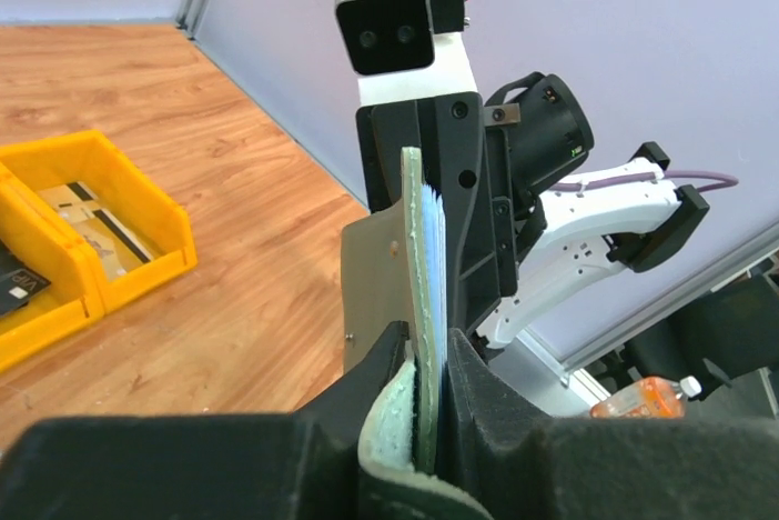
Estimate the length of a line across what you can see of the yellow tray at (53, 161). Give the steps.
Real size ≈ 18.8 cm
Edges: (46, 139), (163, 283)
Size in pixels = √((163 − 46)² + (283 − 139)²) = 186 px
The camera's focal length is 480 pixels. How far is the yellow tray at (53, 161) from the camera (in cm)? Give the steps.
Depth = focal length × real size ÷ size in pixels = 480 × 18.8 ÷ 186 = 48.5 cm
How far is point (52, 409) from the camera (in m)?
0.422
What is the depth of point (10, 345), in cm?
39.8
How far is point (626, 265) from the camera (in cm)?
55.2
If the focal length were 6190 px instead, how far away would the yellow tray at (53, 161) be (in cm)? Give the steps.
Depth = focal length × real size ÷ size in pixels = 6190 × 18.8 ÷ 186 = 625.7 cm
